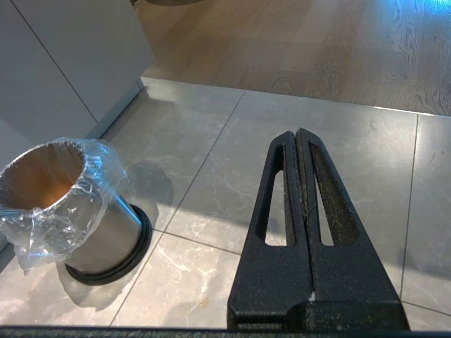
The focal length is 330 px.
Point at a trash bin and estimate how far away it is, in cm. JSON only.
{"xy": [65, 218], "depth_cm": 60.8}
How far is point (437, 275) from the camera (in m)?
0.72
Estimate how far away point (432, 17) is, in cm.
139.4
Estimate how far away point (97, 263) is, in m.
0.76
